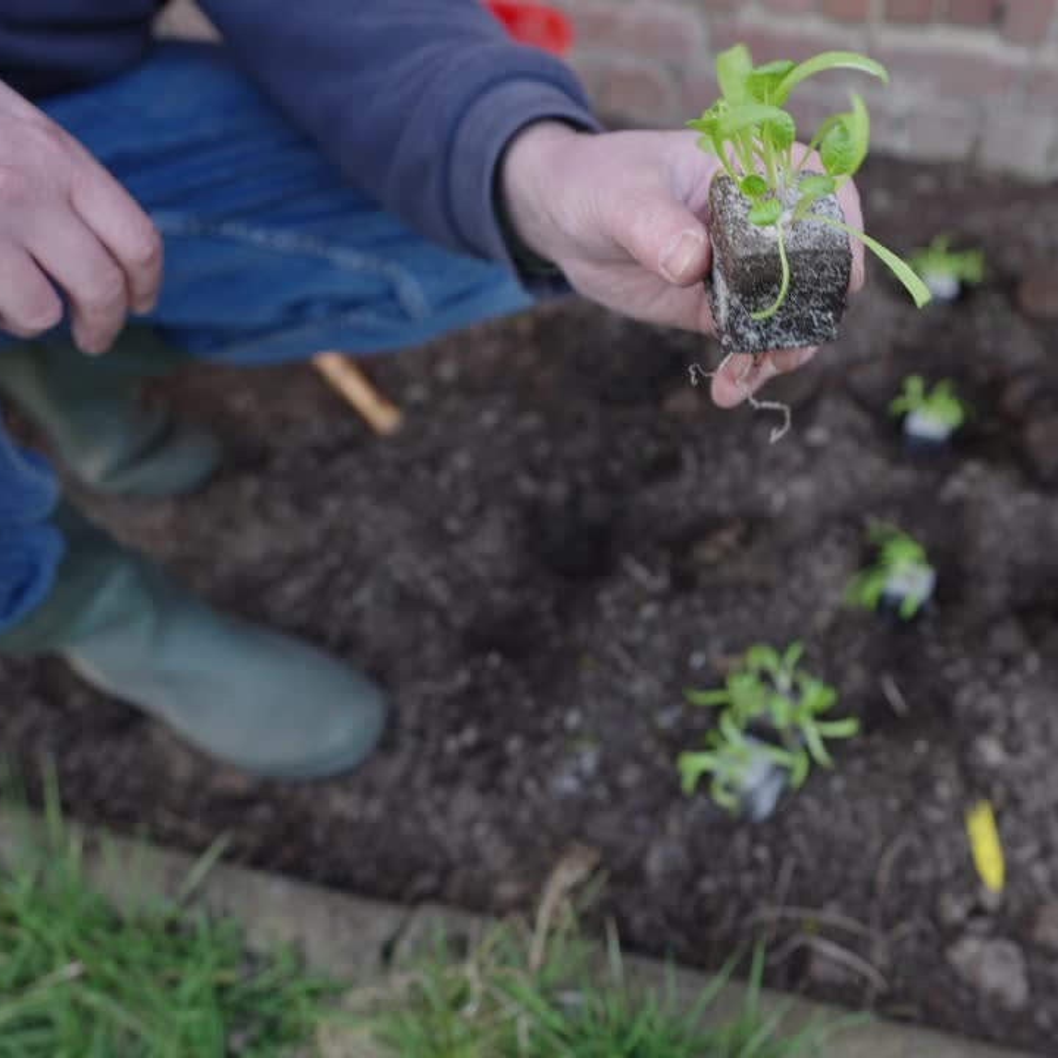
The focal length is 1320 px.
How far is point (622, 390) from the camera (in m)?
1.00
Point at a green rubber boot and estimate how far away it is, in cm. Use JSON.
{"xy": [199, 664], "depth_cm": 80.1}
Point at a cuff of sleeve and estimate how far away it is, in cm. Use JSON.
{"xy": [485, 160], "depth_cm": 61.6}
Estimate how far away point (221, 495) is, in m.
0.99
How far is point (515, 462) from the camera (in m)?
0.97
